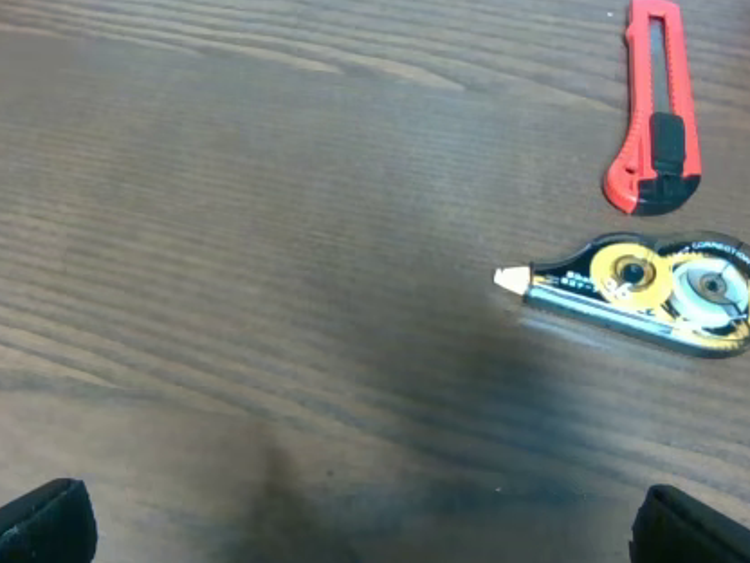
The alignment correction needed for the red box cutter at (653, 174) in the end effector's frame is 5 in to the right and 1 in up.
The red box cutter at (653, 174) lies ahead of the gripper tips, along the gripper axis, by 7 in.
